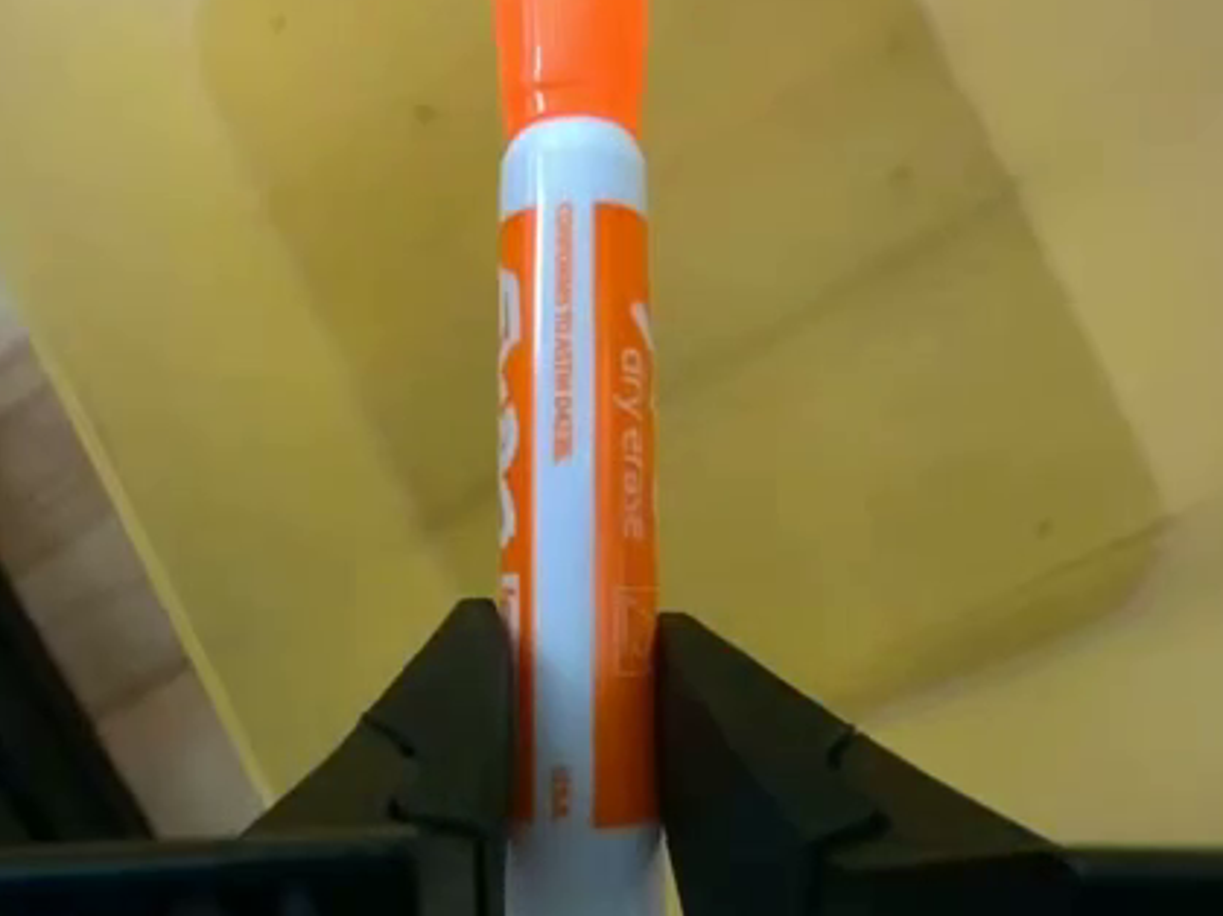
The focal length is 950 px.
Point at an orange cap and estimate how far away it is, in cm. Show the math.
Position in the image: (570, 86)
Edges: (500, 46), (643, 46)
Size in the image = 643 - 500 = 143 px
True size ≈ 1.6 cm
Depth = focal length × true size / size in the image = 950 × 1.6 / 143 = 10.6 cm
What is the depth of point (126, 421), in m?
0.179
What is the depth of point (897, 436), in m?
0.152
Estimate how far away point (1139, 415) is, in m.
0.145
